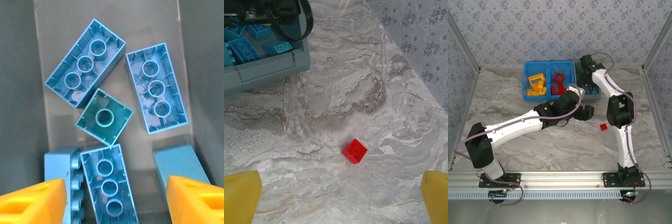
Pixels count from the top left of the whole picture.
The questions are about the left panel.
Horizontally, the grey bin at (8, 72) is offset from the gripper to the left.
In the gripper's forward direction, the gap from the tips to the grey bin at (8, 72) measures 5 centimeters.
